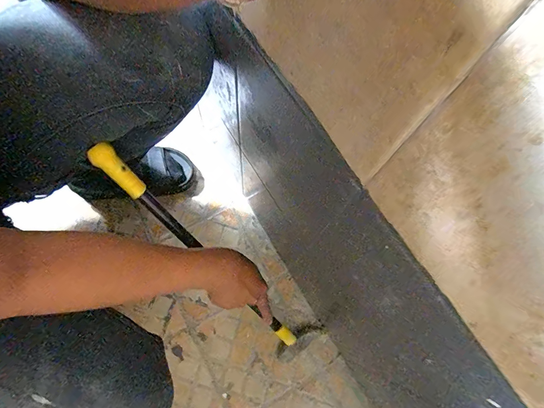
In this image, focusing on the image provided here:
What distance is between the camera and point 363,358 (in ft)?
2.139

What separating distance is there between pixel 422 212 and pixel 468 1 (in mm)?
112

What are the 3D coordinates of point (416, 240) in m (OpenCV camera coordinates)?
(0.092, 0.024, 0.214)

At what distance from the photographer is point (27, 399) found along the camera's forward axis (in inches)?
12.17

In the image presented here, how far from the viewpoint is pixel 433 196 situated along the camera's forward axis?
178 millimetres

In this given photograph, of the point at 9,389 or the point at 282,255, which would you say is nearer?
the point at 9,389

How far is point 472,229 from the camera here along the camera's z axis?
16.6cm

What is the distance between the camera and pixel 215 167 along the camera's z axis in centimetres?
75.4

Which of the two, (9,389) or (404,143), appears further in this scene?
(9,389)

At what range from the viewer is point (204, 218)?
0.728 m

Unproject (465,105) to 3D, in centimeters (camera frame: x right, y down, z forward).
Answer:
(7.8, -4.0, 13.6)

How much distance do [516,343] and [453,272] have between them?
0.146 feet

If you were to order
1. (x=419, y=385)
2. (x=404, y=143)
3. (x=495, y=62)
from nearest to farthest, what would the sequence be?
(x=495, y=62) < (x=404, y=143) < (x=419, y=385)

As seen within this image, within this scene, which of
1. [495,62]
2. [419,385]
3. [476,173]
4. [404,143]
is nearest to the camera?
[495,62]

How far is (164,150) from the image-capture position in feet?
2.410

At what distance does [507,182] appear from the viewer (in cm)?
13.6

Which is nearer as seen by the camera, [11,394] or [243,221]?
[11,394]

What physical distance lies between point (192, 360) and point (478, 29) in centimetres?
69.1

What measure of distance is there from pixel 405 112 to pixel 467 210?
57 mm

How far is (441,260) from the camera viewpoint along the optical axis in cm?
20.0

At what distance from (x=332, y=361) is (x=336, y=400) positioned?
71 millimetres

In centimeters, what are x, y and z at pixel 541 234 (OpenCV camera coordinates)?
(10.6, 1.2, 13.5)

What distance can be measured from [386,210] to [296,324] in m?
0.520
